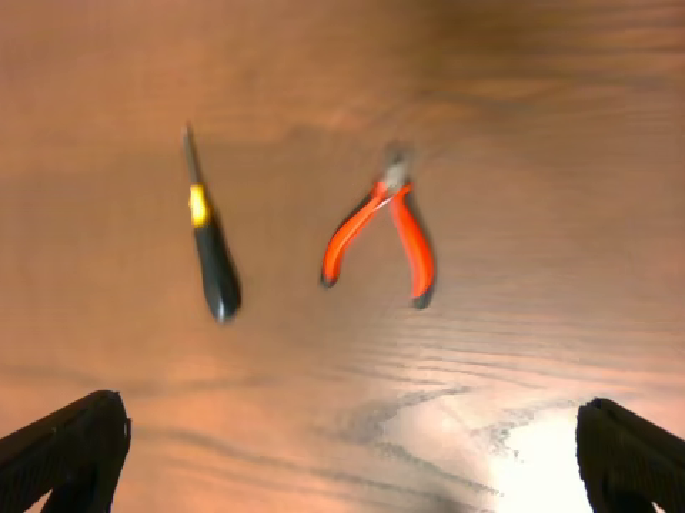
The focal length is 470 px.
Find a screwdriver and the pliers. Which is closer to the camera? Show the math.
Screwdriver: pixel (219, 275), depth ≈ 34.6 cm
Pliers: pixel (390, 191), depth ≈ 31.2 cm
Comparison: 31.2 < 34.6
Answer: pliers
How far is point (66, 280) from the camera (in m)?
0.402
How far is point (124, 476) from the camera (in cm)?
39.8
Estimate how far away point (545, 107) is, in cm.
28.5
